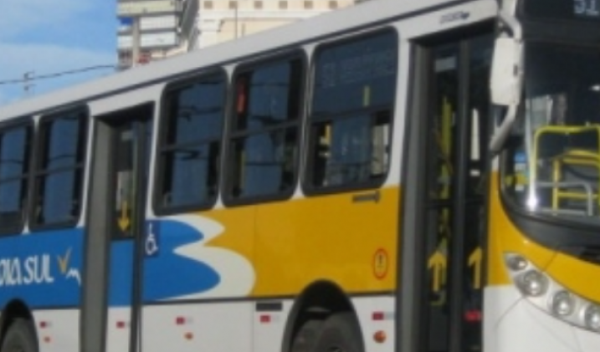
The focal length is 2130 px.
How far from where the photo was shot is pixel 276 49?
1676 centimetres

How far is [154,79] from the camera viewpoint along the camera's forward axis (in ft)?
62.2

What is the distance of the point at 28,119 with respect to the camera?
2159 centimetres

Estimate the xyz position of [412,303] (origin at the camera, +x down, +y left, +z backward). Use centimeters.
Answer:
(87, -78, -1459)

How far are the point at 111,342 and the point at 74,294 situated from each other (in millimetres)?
864

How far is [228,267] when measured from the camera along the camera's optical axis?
17058mm

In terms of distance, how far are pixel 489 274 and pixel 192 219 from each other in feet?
14.7

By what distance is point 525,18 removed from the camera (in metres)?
13.8

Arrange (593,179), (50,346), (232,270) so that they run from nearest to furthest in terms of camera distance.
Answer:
(593,179) < (232,270) < (50,346)

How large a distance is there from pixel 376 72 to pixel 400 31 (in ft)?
1.36

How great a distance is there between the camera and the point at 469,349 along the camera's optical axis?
14105 millimetres

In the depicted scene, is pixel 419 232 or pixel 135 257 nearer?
pixel 419 232

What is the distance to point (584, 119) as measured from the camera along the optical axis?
13773 mm

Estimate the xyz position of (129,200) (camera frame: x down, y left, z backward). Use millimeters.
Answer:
(220, 1546, -19281)

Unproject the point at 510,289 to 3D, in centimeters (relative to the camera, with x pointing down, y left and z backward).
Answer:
(73, -134, -1359)

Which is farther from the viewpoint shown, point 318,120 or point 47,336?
point 47,336

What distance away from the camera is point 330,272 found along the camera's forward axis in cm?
1554

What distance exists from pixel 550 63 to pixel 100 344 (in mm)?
7026

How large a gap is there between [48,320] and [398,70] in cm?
659

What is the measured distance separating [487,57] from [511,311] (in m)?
1.77

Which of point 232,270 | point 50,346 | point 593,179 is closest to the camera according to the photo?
point 593,179

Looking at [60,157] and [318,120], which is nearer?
[318,120]

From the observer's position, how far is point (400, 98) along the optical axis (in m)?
14.9
